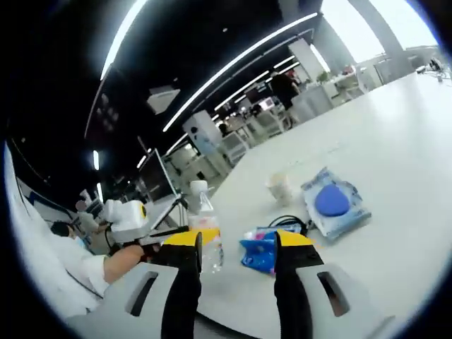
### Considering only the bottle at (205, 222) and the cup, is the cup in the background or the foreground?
the background

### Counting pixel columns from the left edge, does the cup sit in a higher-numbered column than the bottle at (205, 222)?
yes

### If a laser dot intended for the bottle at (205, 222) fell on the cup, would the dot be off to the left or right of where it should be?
right

